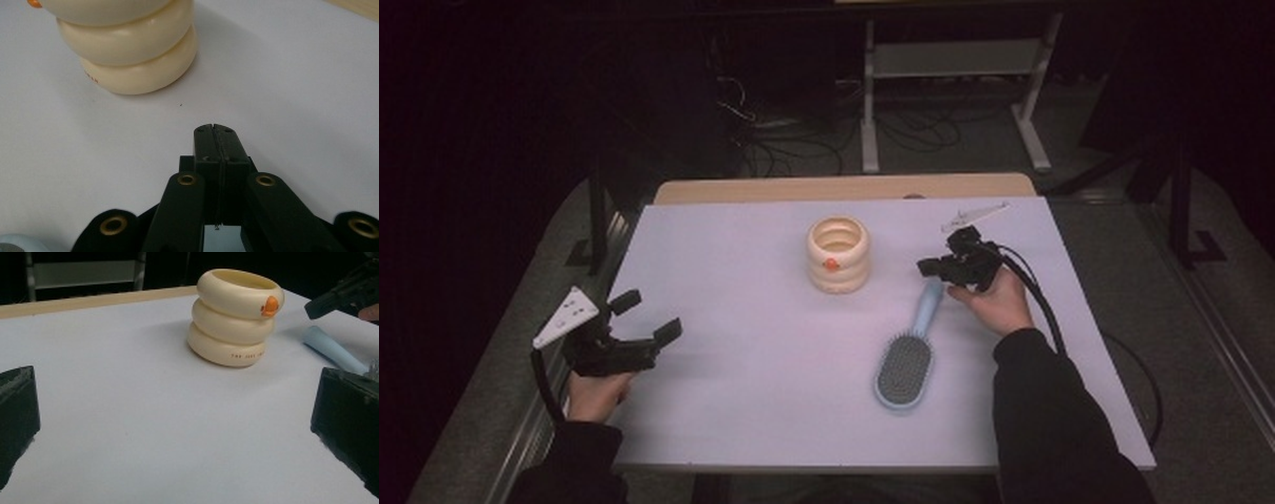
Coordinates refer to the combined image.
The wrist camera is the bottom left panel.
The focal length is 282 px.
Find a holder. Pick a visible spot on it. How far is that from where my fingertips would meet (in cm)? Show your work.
Where the fingertips would meet: pixel (174, 376), depth ≈ 11.4 cm
Holder: pixel (234, 319), depth ≈ 31.5 cm
Ahead = object depth - fingertip depth = 31.5 - 11.4 = 20.1 cm
Right of the fingertips ≈ 8.5 cm
Down from the fingertips ≈ -5.0 cm
Distance = sqrt(ahead^2 + right^2 + down^2) = sqrt(20.1^2 + 8.5^2 + (-5.0)^2) = 22.4 cm
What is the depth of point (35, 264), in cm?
155.7
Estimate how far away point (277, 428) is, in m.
0.27
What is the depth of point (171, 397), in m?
0.29
